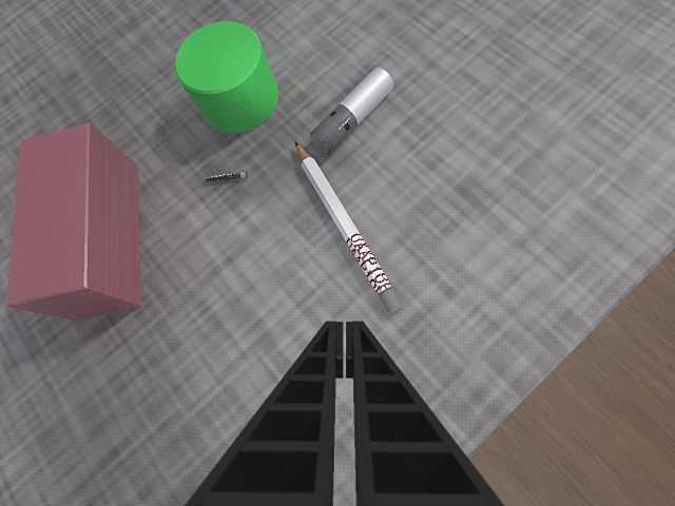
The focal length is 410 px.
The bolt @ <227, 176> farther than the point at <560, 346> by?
About 4.4 centimeters.
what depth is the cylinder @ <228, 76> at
About 19.6 centimeters.
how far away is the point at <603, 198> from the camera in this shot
About 18.8 centimeters.
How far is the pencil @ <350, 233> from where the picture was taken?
About 19.2 centimeters.
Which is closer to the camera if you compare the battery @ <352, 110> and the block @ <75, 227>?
The block.
